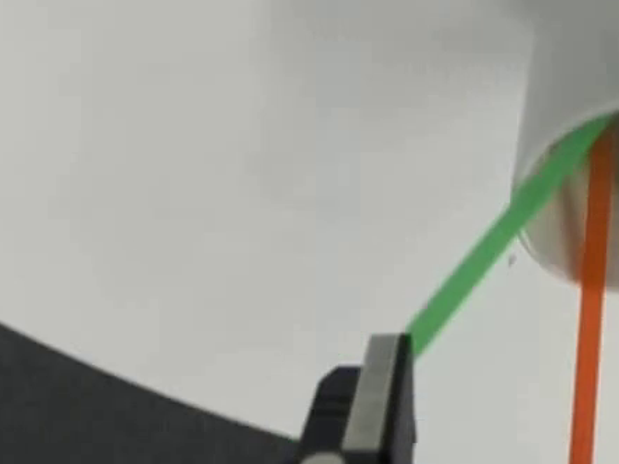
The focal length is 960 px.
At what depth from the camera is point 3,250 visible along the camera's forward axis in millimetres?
510

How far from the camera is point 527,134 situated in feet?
0.979

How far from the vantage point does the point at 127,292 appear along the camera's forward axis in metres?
0.525

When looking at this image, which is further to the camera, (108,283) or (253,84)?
(108,283)

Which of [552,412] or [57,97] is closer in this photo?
[57,97]

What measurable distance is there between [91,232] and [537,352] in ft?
0.801

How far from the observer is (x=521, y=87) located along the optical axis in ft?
1.293

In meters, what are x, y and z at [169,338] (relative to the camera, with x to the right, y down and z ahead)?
(-0.075, 0.060, 0.551)

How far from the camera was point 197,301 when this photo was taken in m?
0.525

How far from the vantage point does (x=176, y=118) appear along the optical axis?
0.430m

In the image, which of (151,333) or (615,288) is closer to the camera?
(615,288)

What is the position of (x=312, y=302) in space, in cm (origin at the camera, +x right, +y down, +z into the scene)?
(0.3, 3.8, 51.4)

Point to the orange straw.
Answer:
[588,364]

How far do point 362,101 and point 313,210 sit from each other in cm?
7.3

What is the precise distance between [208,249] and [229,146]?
0.073m

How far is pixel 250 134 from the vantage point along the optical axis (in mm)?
431

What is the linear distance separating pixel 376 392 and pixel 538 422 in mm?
473

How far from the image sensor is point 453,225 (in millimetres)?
458
